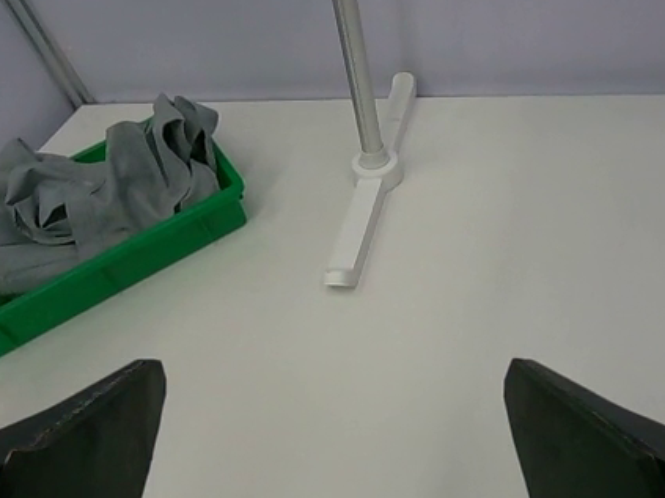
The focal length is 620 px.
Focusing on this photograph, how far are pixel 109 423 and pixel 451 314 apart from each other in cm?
48.6

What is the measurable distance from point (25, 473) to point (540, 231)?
0.594 meters

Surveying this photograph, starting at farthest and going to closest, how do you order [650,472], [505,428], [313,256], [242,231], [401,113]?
1. [401,113]
2. [242,231]
3. [313,256]
4. [505,428]
5. [650,472]

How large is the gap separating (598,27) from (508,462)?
0.520 meters

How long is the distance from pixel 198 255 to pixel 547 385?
638 millimetres

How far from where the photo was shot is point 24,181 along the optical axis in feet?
2.380

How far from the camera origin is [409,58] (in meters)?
0.835

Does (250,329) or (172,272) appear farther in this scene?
(172,272)

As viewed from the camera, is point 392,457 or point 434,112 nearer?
point 392,457

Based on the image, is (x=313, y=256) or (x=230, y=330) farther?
(x=313, y=256)

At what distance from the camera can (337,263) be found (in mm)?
629

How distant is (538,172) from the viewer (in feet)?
2.234

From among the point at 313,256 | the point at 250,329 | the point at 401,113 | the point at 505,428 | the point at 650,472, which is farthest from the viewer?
the point at 401,113

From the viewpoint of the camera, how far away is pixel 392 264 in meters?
0.639

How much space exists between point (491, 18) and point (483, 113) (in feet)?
0.366

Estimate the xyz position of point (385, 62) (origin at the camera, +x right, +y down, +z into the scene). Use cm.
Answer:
(7.2, -25.2, 85.1)

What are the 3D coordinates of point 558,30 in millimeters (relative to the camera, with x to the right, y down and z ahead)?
(267, -257, 738)

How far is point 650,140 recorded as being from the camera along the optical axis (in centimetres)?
67.4

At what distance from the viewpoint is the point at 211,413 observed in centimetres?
56.3

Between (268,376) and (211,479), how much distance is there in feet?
0.354

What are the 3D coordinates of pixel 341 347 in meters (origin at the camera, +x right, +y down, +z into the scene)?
(0.009, 0.094, 0.579)

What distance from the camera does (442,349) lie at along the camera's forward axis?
550 millimetres

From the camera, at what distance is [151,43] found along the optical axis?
969mm
